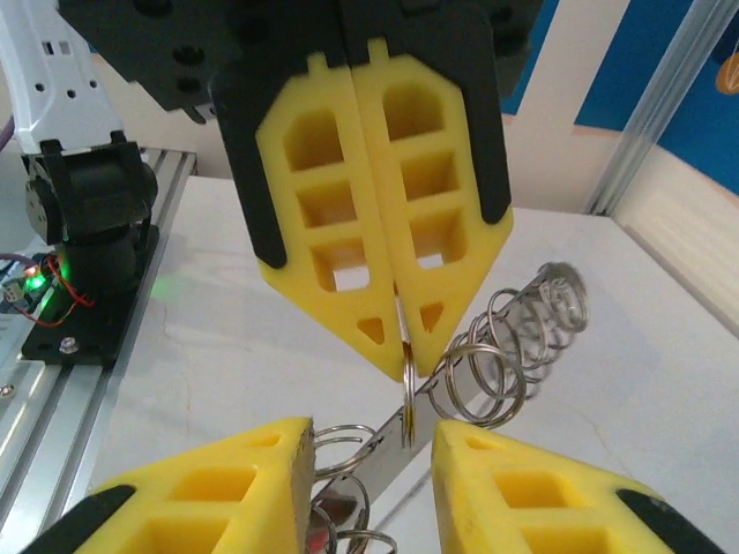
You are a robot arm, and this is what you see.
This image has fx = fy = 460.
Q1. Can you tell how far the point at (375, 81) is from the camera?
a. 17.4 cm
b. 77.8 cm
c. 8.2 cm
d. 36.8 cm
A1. c

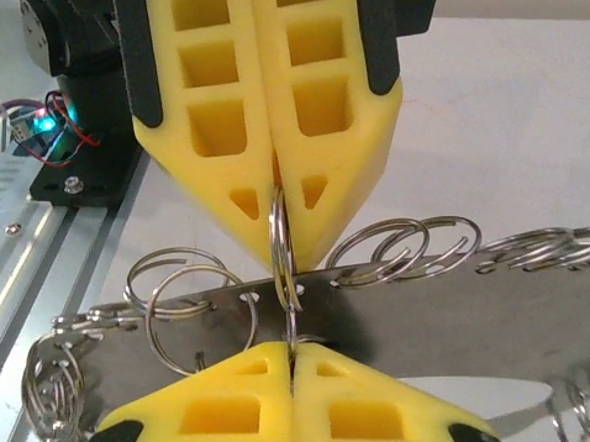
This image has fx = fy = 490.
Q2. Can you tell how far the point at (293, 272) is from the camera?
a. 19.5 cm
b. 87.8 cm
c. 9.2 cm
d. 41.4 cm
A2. c

